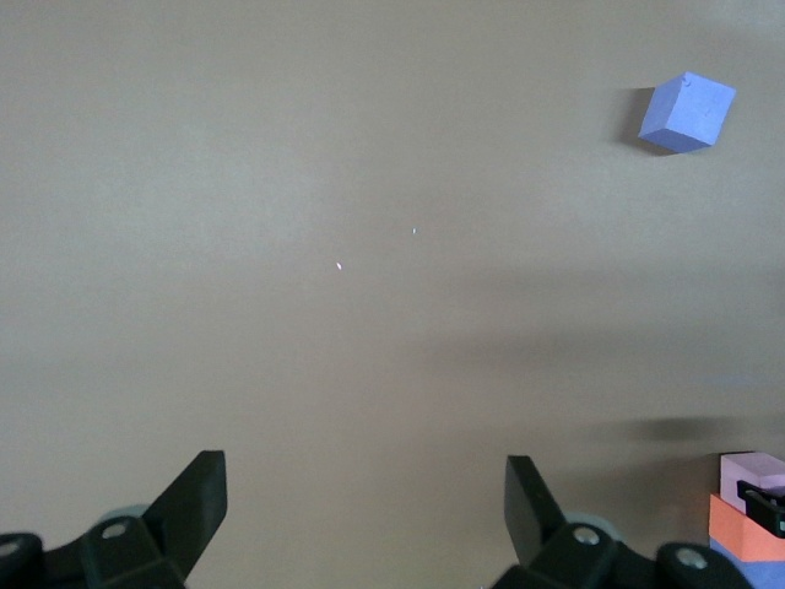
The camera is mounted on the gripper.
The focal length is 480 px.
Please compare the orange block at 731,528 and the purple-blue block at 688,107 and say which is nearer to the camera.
the purple-blue block
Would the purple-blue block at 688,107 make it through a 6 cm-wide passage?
no
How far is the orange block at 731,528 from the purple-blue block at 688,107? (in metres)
0.514 m
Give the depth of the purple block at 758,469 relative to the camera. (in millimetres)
575 mm
